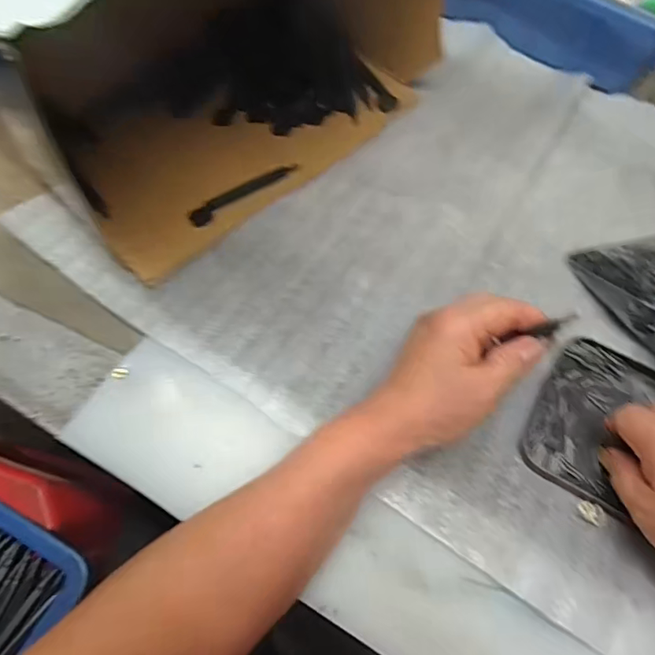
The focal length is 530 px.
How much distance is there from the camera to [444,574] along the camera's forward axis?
28.7 cm

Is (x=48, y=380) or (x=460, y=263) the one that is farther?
(x=460, y=263)

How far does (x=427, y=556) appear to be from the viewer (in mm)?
291

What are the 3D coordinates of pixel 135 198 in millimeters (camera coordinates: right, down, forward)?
(-140, -93, 392)

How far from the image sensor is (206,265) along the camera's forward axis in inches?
14.80

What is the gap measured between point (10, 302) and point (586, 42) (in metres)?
0.497

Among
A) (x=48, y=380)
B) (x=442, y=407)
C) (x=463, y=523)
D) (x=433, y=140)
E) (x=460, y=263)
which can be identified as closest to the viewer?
(x=442, y=407)

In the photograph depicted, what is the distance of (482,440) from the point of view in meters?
0.328

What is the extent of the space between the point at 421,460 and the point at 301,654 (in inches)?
7.62

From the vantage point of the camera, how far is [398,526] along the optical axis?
0.976 feet

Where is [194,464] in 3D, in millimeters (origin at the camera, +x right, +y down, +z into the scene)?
(-79, 82, 313)

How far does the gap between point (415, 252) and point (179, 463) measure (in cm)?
21.5

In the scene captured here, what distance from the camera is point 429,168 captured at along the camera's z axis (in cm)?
41.3

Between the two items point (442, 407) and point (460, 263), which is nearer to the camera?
point (442, 407)

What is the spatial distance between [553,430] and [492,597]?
0.108 metres

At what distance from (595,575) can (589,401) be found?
0.107 m

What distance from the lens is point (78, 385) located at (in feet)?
1.132

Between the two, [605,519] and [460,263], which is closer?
[605,519]

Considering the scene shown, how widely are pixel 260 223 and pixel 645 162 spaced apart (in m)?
0.321

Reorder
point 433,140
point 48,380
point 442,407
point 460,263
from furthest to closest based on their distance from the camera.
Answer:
point 433,140 > point 460,263 > point 48,380 > point 442,407

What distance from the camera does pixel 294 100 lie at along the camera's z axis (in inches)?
17.58

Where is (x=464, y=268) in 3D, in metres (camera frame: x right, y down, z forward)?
(0.100, -0.042, 0.380)

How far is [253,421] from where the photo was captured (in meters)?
0.326
